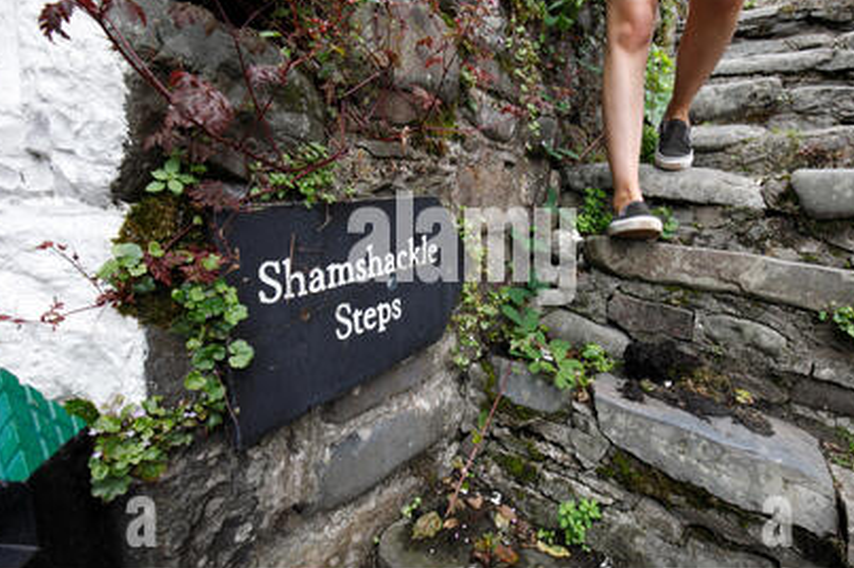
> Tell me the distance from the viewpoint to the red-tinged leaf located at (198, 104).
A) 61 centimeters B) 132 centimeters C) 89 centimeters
A)
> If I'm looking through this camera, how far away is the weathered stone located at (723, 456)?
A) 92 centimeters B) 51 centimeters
A)
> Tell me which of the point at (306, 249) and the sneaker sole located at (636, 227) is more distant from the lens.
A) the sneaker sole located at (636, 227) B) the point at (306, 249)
A)
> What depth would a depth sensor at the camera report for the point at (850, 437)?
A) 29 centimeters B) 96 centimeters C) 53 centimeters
B)
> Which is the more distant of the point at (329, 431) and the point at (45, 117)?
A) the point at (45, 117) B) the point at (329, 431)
B)
